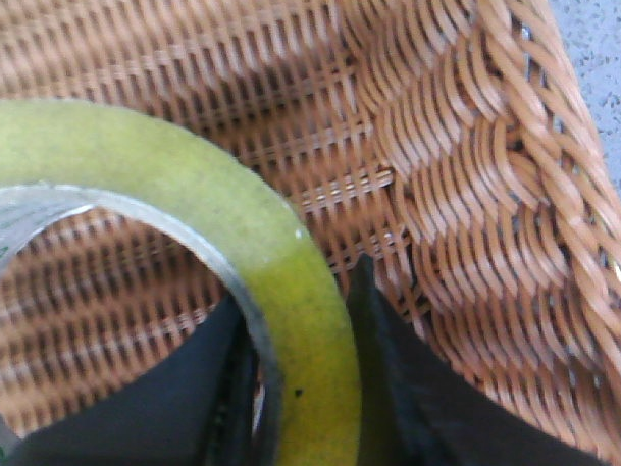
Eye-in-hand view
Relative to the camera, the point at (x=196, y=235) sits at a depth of 9.1 cm.
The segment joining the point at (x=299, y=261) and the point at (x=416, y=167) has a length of 7.2 cm.
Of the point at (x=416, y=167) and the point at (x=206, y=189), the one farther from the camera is the point at (x=416, y=167).
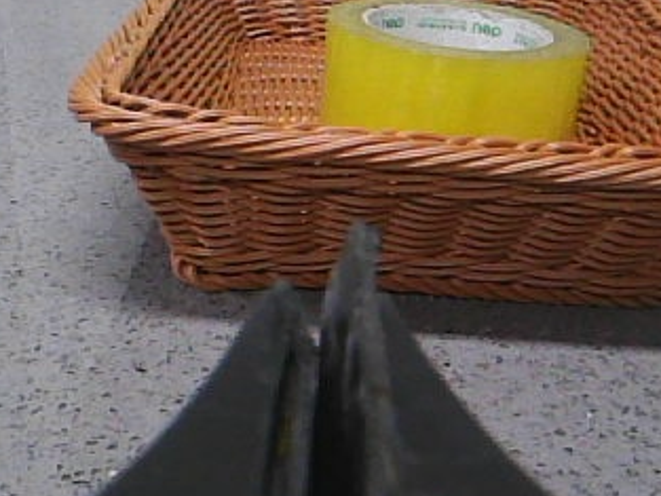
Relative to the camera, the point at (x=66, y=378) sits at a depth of 29.4 cm.
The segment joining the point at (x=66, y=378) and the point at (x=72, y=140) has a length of 18.5 cm.
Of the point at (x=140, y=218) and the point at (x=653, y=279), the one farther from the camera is the point at (x=140, y=218).
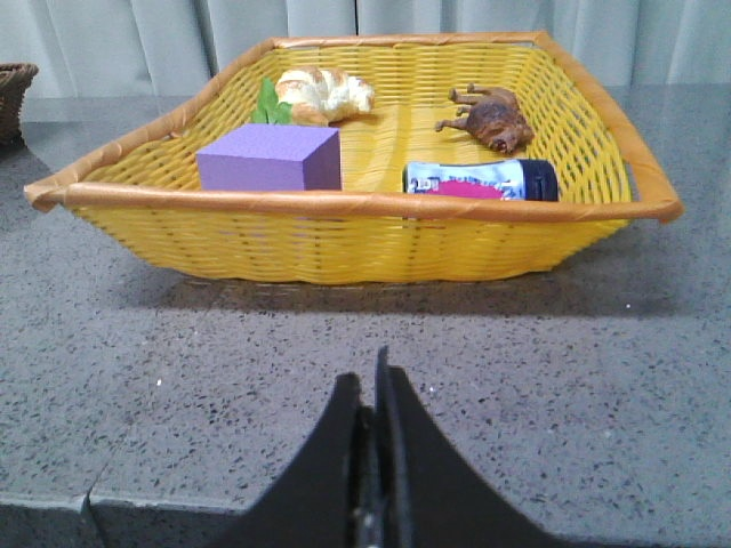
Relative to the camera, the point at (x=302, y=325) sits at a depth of 27.3 cm.
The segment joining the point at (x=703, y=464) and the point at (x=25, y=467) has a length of 23.7 cm.
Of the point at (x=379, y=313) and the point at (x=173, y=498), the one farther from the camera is the point at (x=379, y=313).
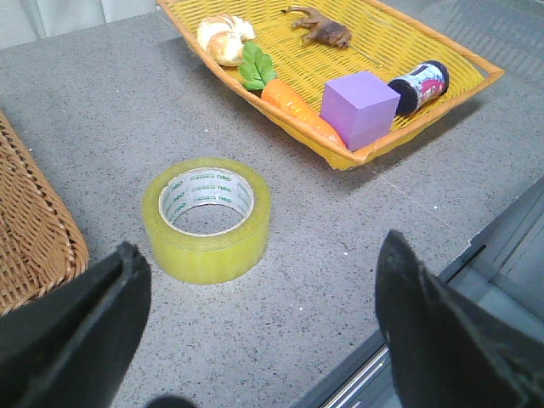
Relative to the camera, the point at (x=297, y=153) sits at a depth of 48.2 cm.
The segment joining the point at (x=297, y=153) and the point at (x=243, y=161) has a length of 6.4 cm.
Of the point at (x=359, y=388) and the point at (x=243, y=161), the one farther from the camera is the point at (x=243, y=161).
